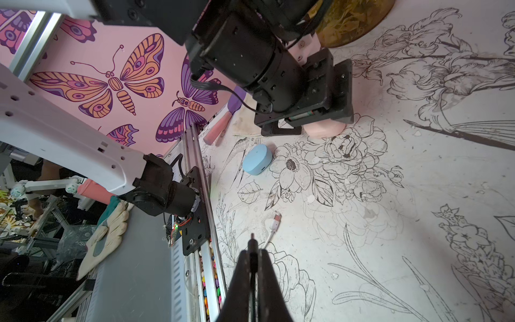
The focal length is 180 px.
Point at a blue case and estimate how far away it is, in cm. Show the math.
Position in the image: (258, 159)
Opposite edges: (245, 171), (268, 149)
Apparent size = sqrt((268 - 245)^2 + (171 - 149)^2) = 32 px
Real size: about 5.6 cm
Depth = focal length * real size / apparent size = 180 * 5.6 / 32 = 31.5 cm
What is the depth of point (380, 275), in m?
0.179
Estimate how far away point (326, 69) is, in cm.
18.8
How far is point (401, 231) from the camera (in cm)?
18.3
